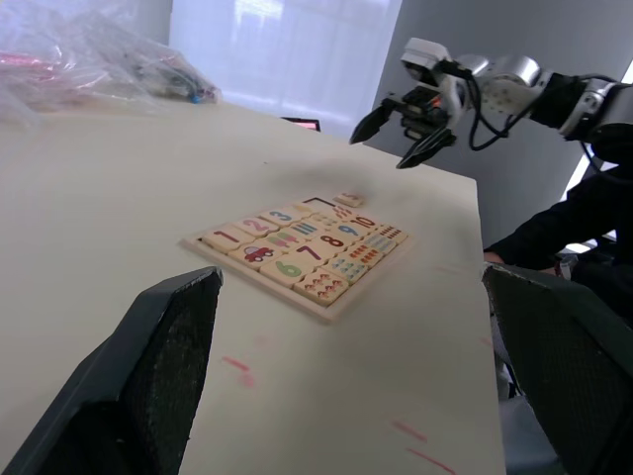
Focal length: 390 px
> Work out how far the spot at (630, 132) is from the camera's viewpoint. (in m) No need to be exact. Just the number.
0.39
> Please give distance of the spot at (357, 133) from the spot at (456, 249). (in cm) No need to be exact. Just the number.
19
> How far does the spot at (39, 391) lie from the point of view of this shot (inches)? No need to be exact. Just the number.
6
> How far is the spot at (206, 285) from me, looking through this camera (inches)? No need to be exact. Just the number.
3
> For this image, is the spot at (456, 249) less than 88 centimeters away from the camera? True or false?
True.
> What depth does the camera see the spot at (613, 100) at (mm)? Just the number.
402
